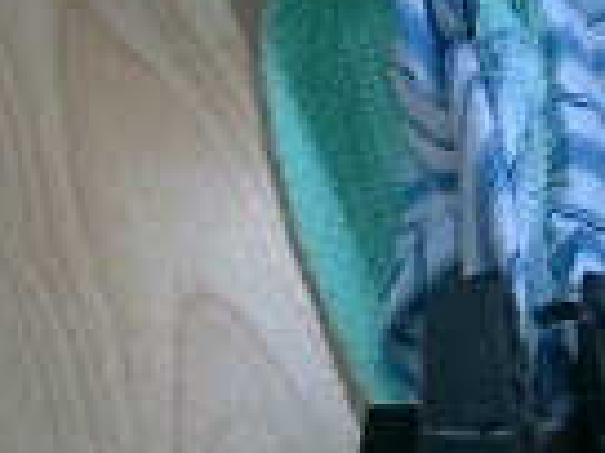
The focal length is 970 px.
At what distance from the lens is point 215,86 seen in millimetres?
166

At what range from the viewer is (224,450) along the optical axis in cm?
14.0

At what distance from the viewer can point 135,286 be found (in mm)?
150

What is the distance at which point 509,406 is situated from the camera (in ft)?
0.249

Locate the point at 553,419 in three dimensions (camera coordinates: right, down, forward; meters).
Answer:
(0.025, 0.019, 0.094)

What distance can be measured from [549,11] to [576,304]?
0.045 meters

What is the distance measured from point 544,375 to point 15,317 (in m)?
0.083

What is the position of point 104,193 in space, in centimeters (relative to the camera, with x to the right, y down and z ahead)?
(-3.0, -0.5, 15.6)

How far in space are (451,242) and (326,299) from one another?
3.5 cm

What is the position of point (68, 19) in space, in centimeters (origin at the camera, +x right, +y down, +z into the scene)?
(-3.7, -3.4, 16.9)

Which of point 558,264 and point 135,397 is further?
point 135,397

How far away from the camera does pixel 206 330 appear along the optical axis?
0.147 meters

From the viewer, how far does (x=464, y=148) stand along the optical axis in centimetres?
11.0

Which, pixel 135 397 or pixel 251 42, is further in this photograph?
pixel 251 42

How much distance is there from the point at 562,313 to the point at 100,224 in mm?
79

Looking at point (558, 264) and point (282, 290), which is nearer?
point (558, 264)

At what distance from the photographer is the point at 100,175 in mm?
158

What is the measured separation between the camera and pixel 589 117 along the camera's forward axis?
12.5 cm

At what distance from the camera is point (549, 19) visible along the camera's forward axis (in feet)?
0.416

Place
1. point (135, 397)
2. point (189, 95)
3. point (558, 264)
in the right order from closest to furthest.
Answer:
1. point (558, 264)
2. point (135, 397)
3. point (189, 95)

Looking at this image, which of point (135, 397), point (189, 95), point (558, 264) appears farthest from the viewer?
point (189, 95)

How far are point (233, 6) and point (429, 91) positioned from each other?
0.062 meters
